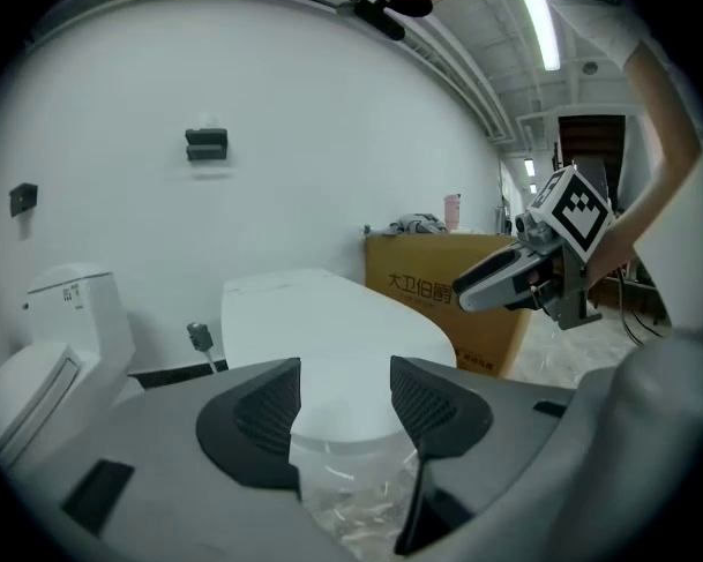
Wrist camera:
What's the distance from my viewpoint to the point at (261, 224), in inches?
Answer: 28.0 in
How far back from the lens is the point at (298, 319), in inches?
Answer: 13.1 in
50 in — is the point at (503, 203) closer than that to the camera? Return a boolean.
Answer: false
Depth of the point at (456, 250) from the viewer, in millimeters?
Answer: 581 mm
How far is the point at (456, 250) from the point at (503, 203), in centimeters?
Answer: 367.5 cm
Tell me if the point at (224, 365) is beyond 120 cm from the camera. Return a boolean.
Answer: false
